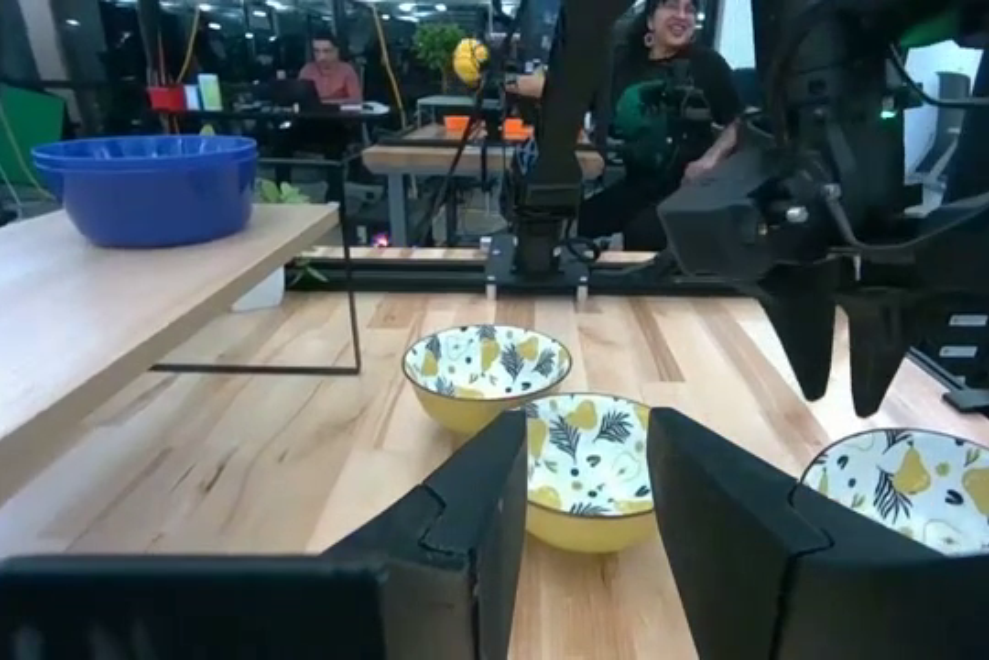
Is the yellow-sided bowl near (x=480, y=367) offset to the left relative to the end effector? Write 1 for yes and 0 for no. 1
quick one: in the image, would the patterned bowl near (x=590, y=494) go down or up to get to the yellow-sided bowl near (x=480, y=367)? up
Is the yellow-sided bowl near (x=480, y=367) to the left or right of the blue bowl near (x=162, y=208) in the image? right
